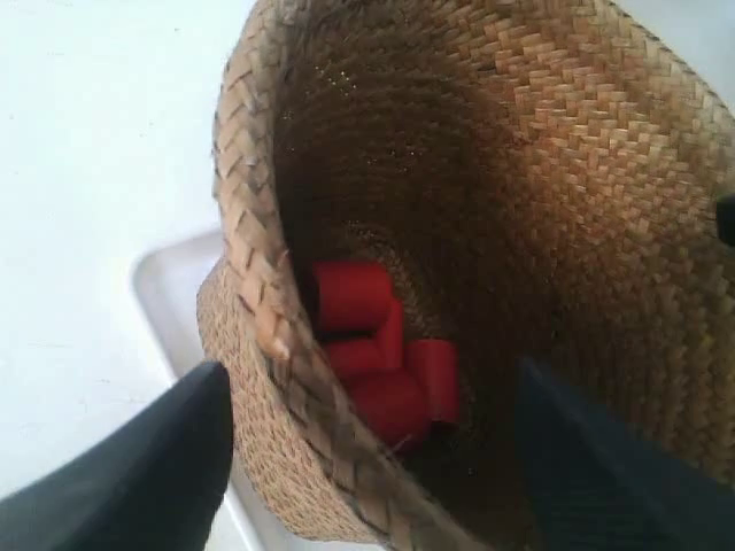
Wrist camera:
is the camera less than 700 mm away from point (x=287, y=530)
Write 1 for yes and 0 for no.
1
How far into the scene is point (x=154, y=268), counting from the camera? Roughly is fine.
Around 369 mm
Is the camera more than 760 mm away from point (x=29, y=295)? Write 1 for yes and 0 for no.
0
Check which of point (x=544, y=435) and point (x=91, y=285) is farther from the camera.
Point (x=91, y=285)
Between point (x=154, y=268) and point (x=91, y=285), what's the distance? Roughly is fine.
Around 38 mm
